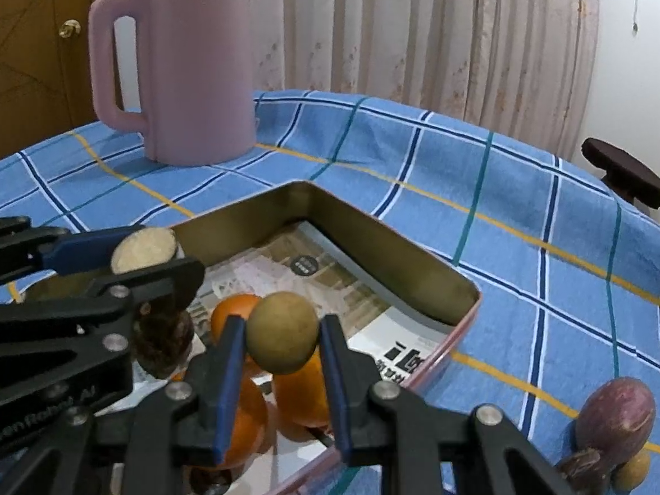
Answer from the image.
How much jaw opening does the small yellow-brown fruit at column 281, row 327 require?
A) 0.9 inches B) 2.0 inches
A)
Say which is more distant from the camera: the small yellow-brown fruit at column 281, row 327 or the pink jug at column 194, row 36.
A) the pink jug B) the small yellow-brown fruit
A)
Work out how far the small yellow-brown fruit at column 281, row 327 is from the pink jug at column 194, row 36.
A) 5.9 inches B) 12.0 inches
B)
